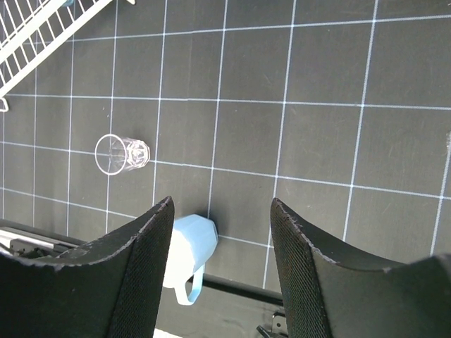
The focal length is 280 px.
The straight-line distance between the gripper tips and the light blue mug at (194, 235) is 23 cm.
